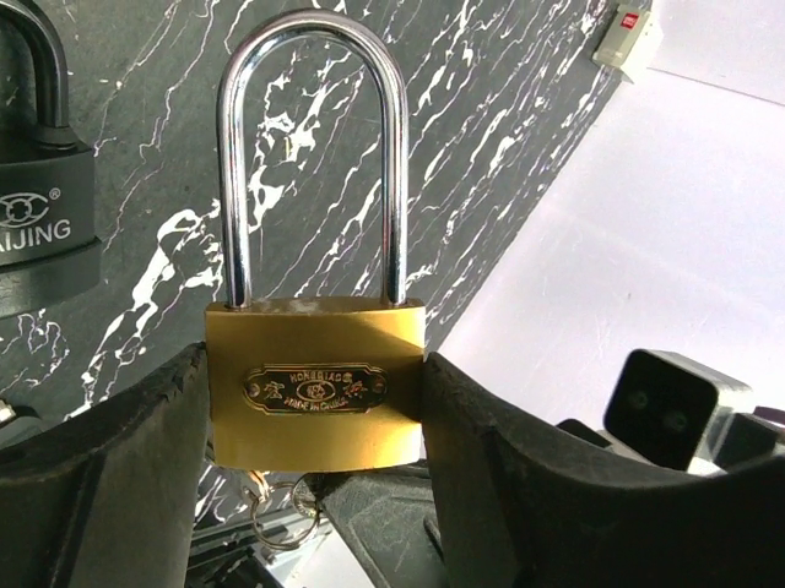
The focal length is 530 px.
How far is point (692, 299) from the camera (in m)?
0.65
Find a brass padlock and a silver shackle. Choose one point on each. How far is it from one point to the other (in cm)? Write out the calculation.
Brass padlock: at (313, 358), depth ≈ 13.5 cm
Silver shackle: at (302, 23), depth ≈ 11.7 cm
Offset in the image plane ≈ 7.6 cm
Depth offset = 13.5 - 11.7 = 1.8 cm
Total distance = √(offset in the image plane² + depth offset²) = √(7.6² + 1.8²) = 7.8 cm
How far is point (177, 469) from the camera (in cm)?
11.6
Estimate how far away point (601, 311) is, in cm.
68.2
